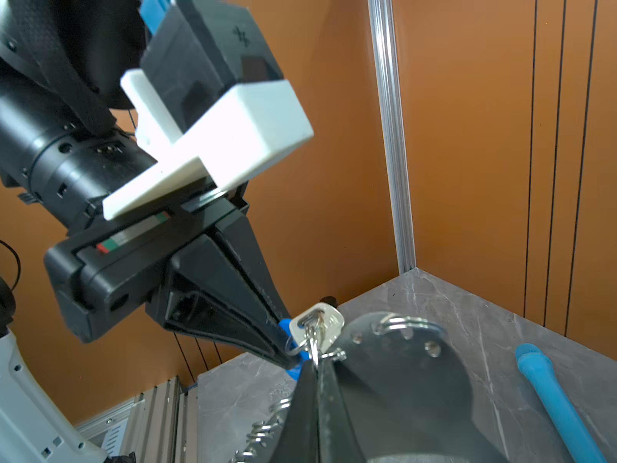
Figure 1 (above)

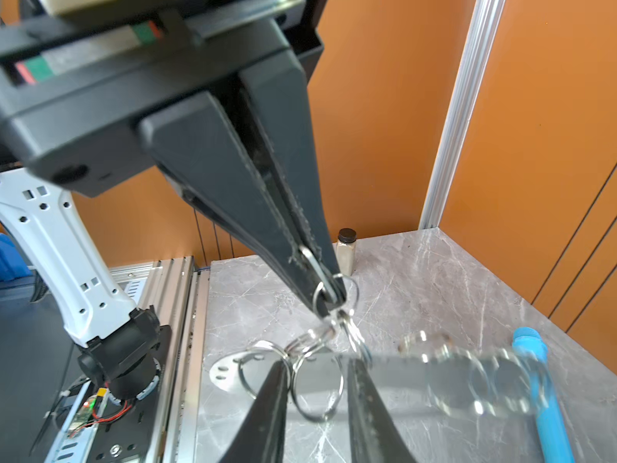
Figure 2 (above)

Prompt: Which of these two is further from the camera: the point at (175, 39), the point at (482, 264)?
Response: The point at (482, 264)

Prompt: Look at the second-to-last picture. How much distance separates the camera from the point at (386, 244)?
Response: 83.4 centimeters

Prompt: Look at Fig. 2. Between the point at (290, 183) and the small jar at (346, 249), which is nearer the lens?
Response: The point at (290, 183)

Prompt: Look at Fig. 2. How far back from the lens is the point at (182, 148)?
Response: 6.7 centimeters

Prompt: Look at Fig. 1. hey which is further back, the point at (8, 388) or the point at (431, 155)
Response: The point at (431, 155)

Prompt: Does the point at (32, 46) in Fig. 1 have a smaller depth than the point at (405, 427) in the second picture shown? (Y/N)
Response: Y

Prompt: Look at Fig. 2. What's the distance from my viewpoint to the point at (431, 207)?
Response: 81.4 centimeters

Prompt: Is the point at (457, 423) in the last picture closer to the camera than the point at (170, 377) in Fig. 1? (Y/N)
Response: Y

